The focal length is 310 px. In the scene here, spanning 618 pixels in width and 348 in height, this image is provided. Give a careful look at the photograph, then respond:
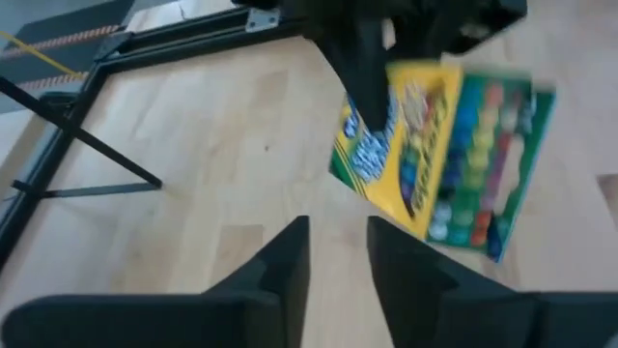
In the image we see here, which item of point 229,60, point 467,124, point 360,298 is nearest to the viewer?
point 467,124

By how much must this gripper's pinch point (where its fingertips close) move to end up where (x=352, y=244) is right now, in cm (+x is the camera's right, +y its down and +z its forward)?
(2.6, 3.9, 16.3)

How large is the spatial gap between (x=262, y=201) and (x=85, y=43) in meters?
3.01

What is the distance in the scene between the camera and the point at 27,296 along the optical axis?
1.146 ft

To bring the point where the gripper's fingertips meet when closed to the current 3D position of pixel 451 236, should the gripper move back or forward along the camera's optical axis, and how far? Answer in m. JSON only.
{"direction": "forward", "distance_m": 0.024}

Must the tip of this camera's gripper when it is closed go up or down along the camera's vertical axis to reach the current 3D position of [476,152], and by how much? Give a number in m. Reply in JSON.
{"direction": "up", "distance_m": 0.028}

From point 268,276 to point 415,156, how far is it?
0.311 feet

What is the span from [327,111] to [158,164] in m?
0.22

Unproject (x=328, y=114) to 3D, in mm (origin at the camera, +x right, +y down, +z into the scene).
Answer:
(20, -70, 352)

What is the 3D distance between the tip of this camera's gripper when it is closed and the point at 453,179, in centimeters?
5.1

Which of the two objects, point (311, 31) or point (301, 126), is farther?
point (301, 126)

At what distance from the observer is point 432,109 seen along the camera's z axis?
5.08 inches

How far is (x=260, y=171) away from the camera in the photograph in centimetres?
34.0

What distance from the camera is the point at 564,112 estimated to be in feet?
0.90

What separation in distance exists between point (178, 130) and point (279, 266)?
1.285 ft

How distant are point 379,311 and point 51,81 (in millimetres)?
3011

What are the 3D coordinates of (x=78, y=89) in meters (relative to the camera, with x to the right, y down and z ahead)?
(-0.378, -0.142, 0.503)

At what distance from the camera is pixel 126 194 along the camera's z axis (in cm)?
38.4

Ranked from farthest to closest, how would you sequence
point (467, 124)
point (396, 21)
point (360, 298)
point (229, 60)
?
point (229, 60), point (360, 298), point (396, 21), point (467, 124)

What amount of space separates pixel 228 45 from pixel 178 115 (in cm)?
13.1

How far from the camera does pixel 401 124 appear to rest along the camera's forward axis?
14.8cm

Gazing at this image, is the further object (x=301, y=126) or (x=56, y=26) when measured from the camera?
(x=56, y=26)

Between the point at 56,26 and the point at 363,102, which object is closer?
the point at 363,102

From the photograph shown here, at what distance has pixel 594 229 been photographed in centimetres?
22.6

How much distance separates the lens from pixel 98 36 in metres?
2.49

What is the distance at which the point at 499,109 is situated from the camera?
0.371 ft

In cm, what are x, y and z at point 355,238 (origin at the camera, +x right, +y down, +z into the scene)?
(3.9, 5.4, 27.4)
